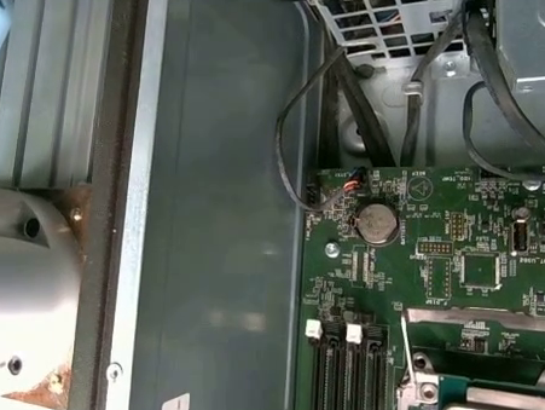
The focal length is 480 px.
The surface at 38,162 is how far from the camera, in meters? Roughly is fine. About 0.12 m
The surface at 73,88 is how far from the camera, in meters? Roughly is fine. About 0.12 m
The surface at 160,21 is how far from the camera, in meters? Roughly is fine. About 0.07 m
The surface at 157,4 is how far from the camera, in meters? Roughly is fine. About 0.07 m
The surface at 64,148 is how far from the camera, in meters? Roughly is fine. About 0.12 m
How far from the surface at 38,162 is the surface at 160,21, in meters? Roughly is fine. About 0.07 m
